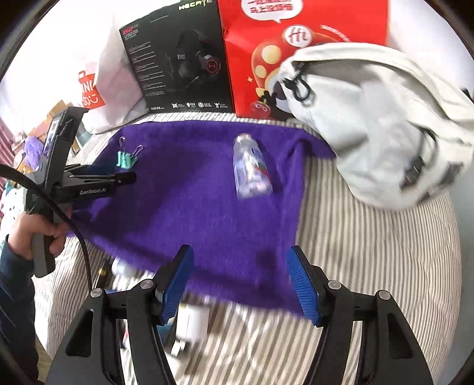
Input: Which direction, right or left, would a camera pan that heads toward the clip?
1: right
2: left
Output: 2
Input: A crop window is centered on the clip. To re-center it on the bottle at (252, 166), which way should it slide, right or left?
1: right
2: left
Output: 1
